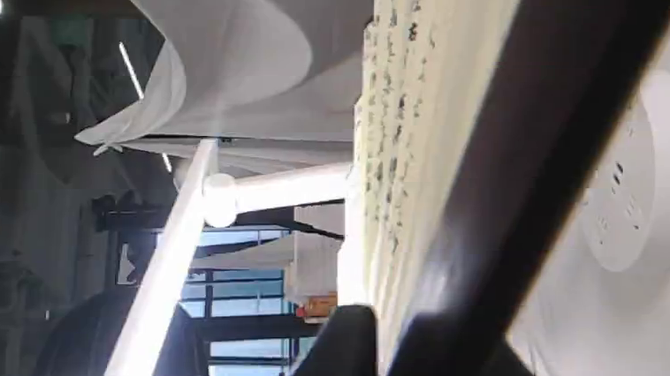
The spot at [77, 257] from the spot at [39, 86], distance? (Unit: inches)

41.7 inches

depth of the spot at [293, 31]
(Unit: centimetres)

197.7 centimetres

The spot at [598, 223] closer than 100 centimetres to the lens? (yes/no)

Yes

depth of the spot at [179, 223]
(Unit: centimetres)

46.9 centimetres

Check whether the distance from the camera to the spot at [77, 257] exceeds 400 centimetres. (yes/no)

Yes

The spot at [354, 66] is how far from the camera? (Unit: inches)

83.3 inches

